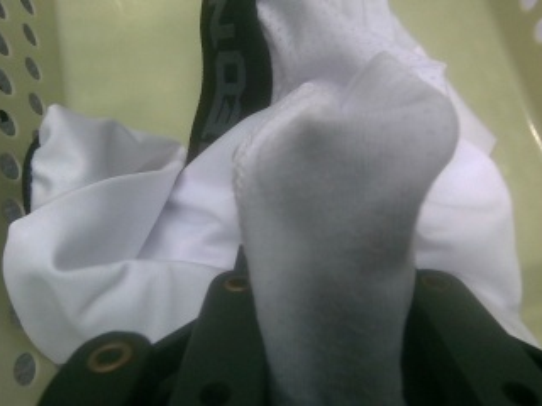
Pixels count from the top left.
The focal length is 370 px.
**Find the distance between the spot at [354, 132] and the camera.**
63 mm

**Depth ordering question: the spot at [507, 16] in front of the spot at [381, 337] relative to the camera?**
Nope

**Please tell me the depth of the white cloth at [337, 195] as seen from the camera.**
63 mm

**Give the depth of the spot at [322, 388] relative to the camera.**
67 mm

**Compute the depth of the spot at [392, 274] in camera coordinates.**
65 mm

